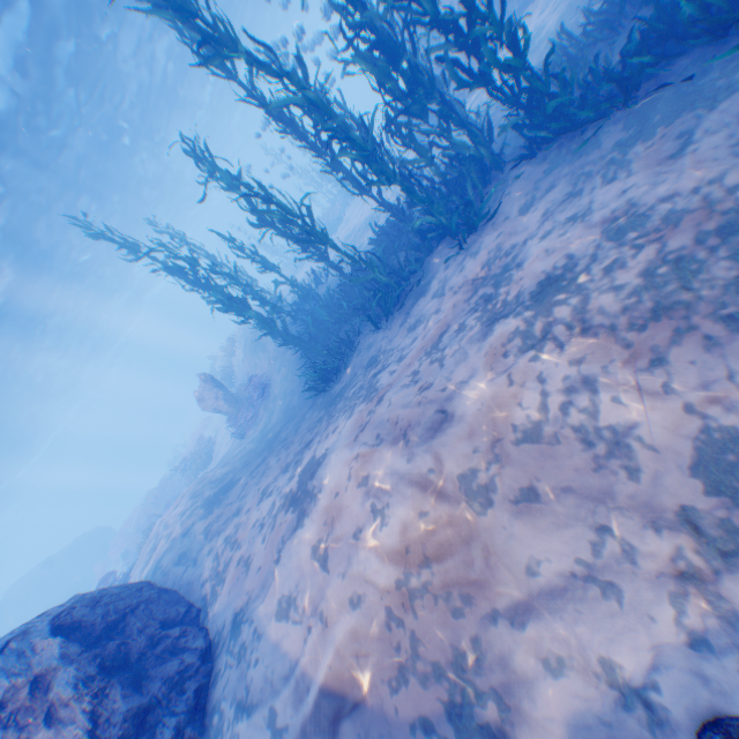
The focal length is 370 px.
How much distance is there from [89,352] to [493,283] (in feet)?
149

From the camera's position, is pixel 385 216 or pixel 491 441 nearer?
pixel 491 441

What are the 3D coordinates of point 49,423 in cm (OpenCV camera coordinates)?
(-3452, 579, 3981)

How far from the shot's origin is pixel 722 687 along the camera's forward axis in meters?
2.56

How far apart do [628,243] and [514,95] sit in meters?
4.30

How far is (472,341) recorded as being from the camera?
5.12 m

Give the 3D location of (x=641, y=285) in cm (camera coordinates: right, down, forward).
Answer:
(278, -86, 378)

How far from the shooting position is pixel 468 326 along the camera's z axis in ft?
18.4

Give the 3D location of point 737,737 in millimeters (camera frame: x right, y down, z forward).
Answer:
(2387, 2387, 2398)

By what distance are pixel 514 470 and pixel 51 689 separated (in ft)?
21.9

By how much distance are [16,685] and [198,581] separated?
3035 millimetres

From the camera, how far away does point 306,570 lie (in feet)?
15.8

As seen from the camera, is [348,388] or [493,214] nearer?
[493,214]

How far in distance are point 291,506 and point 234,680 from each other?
2262 millimetres

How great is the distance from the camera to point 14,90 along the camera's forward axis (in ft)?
41.4

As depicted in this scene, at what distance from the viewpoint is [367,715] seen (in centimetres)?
365

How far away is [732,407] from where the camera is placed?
2.97m

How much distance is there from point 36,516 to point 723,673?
93.1 meters

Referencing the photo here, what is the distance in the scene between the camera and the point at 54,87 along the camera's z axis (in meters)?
14.2

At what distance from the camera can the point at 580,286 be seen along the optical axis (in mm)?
4352

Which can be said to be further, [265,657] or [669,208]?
[265,657]

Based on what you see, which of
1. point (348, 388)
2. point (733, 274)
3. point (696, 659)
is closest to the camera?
point (696, 659)

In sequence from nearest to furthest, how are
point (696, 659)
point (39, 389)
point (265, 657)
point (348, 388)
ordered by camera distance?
1. point (696, 659)
2. point (265, 657)
3. point (348, 388)
4. point (39, 389)
